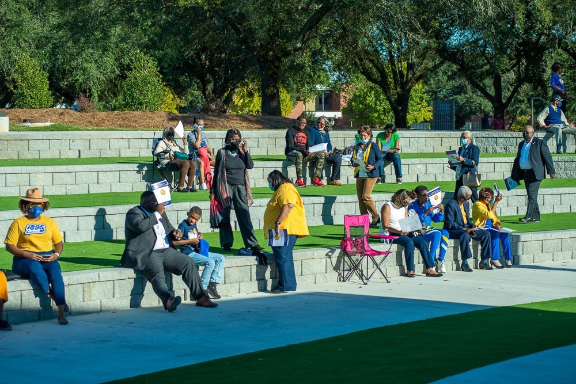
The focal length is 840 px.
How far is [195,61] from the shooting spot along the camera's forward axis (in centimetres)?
4181

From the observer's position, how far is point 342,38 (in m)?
28.5

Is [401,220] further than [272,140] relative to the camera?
No

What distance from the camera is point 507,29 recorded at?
3262cm

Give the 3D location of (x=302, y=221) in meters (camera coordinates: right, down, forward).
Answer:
(0.21, 0.42, 11.80)

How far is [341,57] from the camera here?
33.0m

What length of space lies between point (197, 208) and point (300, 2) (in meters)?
16.2

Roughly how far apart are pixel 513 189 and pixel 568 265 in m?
4.10

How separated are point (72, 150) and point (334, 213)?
7503 mm

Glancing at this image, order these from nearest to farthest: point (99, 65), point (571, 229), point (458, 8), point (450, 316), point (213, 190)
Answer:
point (450, 316) < point (213, 190) < point (571, 229) < point (458, 8) < point (99, 65)

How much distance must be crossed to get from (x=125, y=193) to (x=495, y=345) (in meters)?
10.4

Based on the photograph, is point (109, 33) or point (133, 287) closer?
point (133, 287)

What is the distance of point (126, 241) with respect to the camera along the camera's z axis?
1041 cm

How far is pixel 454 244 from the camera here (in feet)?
46.0

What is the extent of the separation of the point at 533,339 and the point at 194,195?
9.23 meters

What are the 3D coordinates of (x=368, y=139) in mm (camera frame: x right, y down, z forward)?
(1509, -977, 15703)

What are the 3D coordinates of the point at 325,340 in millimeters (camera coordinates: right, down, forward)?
(392, 1545, 8758)

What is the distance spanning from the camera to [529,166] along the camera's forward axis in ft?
54.6

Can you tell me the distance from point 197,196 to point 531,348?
30.5 ft

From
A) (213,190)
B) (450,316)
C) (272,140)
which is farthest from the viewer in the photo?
(272,140)

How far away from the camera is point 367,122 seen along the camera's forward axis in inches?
3056

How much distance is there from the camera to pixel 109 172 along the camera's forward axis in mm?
17219

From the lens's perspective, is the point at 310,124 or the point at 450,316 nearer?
the point at 450,316
